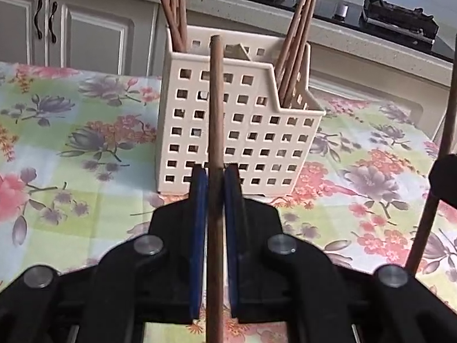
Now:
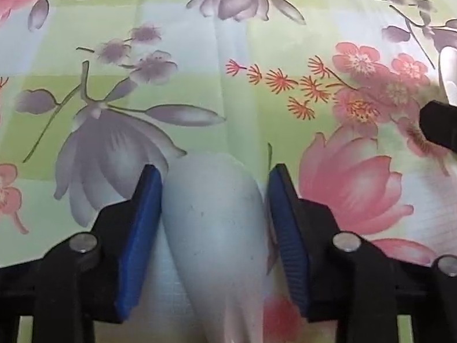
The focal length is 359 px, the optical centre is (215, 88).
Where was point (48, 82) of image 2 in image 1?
hidden
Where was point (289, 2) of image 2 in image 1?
hidden
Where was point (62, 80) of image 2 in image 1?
hidden
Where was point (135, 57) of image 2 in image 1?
hidden
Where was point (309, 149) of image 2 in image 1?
out of view
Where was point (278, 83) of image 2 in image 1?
hidden
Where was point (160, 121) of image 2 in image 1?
hidden
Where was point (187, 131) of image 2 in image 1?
hidden
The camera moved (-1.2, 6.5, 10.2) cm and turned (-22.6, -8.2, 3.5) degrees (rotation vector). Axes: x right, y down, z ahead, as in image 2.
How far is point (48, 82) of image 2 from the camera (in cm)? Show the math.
Match in image 1: hidden, so can't triangulate
Depth ≈ 16.3 cm
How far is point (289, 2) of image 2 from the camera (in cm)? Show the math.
Match in image 1: hidden, so can't triangulate
Depth ≈ 21.4 cm
